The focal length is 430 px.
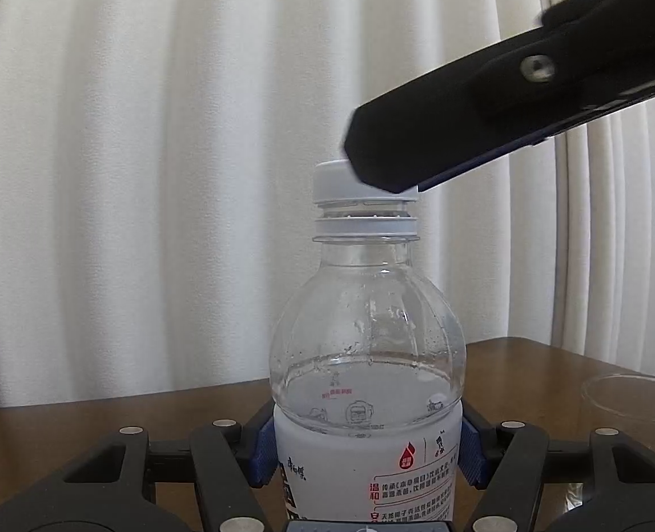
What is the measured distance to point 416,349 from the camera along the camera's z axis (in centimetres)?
9.6

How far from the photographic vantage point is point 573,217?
0.62 meters

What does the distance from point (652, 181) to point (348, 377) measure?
100.5 centimetres

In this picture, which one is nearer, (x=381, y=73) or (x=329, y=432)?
(x=329, y=432)

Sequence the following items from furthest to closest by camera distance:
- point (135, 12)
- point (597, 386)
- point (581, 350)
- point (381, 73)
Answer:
1. point (581, 350)
2. point (381, 73)
3. point (135, 12)
4. point (597, 386)

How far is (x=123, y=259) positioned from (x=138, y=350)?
0.332 ft

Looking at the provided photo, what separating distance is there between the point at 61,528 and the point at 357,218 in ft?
0.30

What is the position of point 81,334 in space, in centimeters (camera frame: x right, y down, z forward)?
(-27.4, 6.8, 41.0)

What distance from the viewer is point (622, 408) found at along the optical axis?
0.17 metres

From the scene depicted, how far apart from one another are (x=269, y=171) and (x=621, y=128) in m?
0.71

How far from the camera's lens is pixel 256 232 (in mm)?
487

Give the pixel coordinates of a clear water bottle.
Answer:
(368,362)

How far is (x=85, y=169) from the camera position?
0.39 m

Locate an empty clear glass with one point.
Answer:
(644, 419)

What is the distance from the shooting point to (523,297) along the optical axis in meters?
0.64

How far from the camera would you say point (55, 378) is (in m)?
0.40

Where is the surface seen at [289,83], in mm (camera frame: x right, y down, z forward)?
(-50, -225, 487)

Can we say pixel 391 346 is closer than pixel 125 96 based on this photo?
Yes

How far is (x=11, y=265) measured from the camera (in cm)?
36.2
